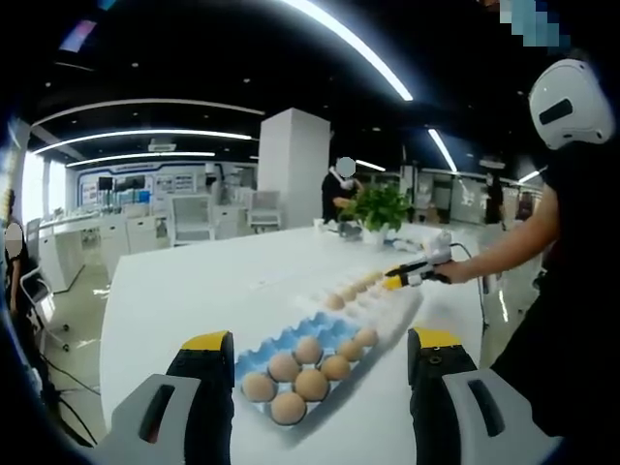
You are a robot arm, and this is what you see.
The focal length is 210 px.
Q1. How far does the spot at pixel (321,297) lie from the point of view of this shot in m?
A1. 0.47 m or so.

Q2. Judging from the image, how far is the spot at pixel (218,210) from the spot at pixel (451,329) in m?
A2. roughly 2.83 m

Q3. How much farther off is the spot at pixel (383,104) than the spot at pixel (218,210) in m?
A3. Just about 0.58 m.

